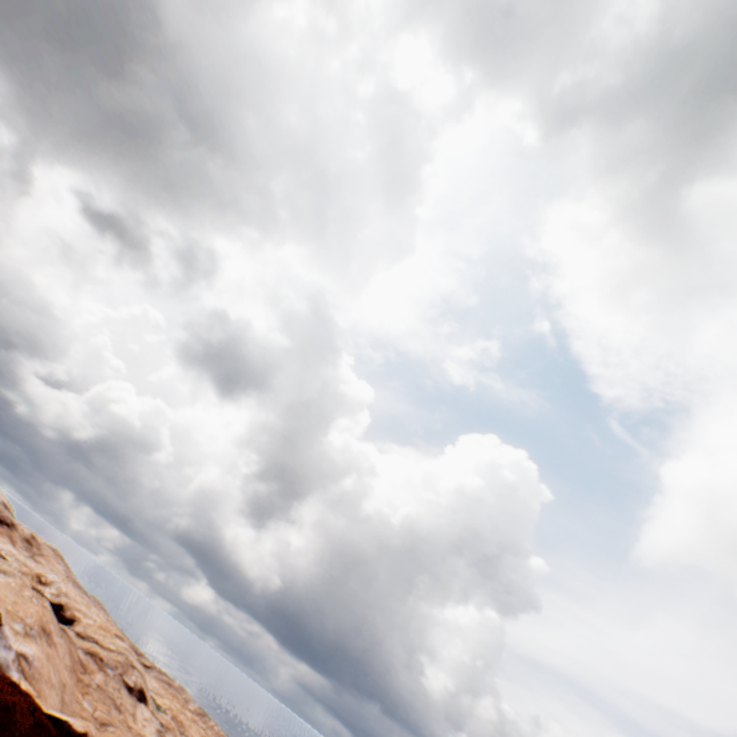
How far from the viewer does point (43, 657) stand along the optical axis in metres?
24.0

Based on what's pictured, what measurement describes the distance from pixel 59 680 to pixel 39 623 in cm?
351

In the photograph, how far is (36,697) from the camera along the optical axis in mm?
20697

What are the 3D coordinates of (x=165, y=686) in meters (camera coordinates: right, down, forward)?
(-24.76, 38.60, 51.15)

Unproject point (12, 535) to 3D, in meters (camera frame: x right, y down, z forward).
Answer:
(-38.38, 18.02, 45.18)

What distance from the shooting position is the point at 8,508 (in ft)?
181

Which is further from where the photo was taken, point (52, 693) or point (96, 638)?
point (96, 638)

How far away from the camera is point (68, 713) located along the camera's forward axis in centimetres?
2431

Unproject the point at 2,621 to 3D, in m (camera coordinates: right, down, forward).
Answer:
(-19.90, 13.70, 22.70)

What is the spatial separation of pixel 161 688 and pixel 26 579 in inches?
1270

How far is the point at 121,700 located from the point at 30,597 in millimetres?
10689

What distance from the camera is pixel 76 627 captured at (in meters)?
34.4

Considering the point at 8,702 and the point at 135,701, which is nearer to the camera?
the point at 8,702

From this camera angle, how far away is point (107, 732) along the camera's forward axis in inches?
1040

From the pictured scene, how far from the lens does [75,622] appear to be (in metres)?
34.7

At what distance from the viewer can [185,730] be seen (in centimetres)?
4568

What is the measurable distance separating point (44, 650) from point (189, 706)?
1429 inches

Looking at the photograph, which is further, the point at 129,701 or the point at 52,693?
the point at 129,701

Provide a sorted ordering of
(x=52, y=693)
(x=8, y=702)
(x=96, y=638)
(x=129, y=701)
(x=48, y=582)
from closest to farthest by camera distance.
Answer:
(x=8, y=702)
(x=52, y=693)
(x=129, y=701)
(x=96, y=638)
(x=48, y=582)

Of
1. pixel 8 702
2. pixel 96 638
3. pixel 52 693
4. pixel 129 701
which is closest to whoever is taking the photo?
pixel 8 702

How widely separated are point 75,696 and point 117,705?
411cm

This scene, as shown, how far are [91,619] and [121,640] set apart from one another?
3333mm

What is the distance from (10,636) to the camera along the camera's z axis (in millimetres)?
22464
